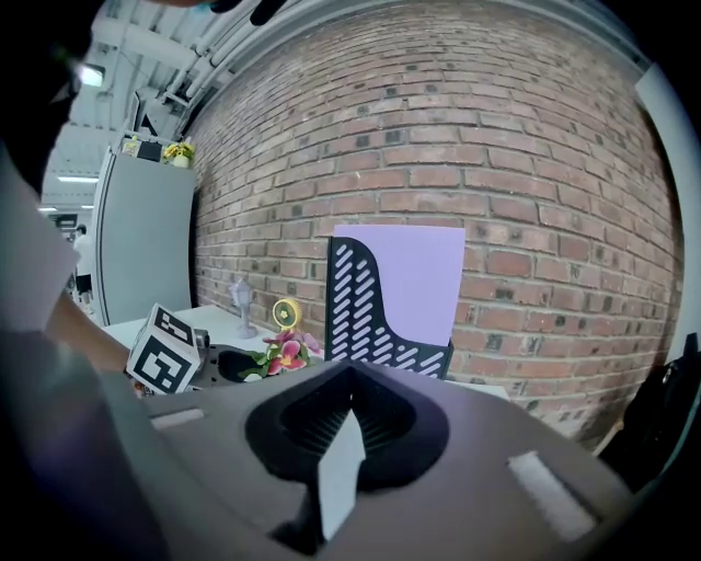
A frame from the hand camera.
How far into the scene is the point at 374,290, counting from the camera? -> approx. 30.2 centimeters
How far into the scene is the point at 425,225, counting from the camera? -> approx. 33.5 centimeters
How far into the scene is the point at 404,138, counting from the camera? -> approx. 32.4 centimeters
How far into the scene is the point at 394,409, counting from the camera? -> approx. 6.4 centimeters
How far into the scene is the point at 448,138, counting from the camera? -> approx. 28.5 centimeters
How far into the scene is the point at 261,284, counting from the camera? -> approx. 55.5 centimeters
